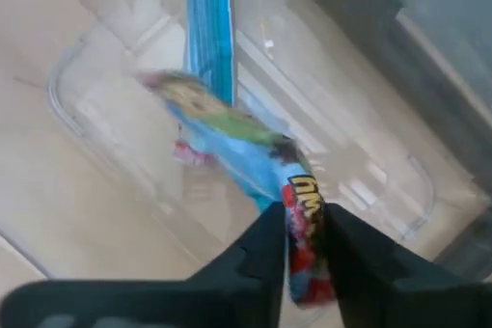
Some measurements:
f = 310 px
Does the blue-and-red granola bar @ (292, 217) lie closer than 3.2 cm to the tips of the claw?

yes

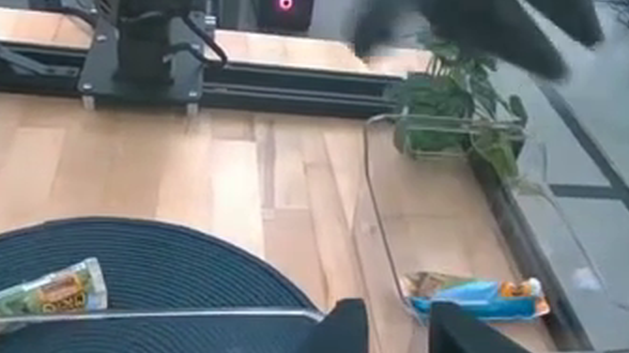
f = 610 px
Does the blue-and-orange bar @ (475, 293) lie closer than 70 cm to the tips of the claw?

yes

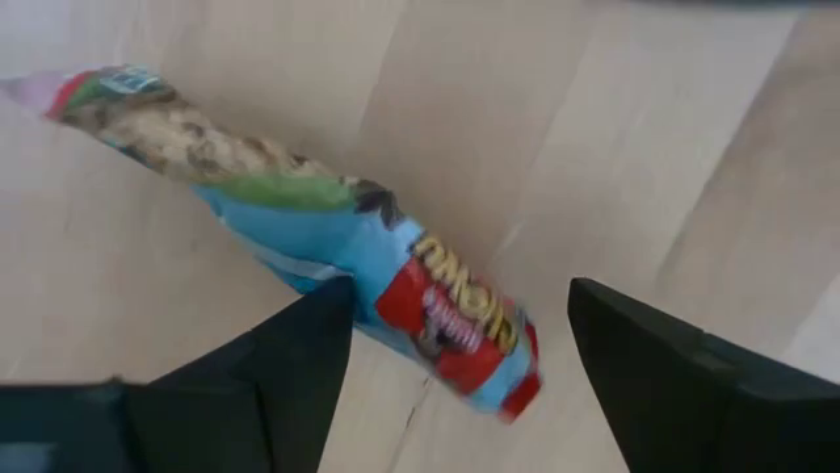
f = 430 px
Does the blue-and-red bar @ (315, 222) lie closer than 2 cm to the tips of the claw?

no

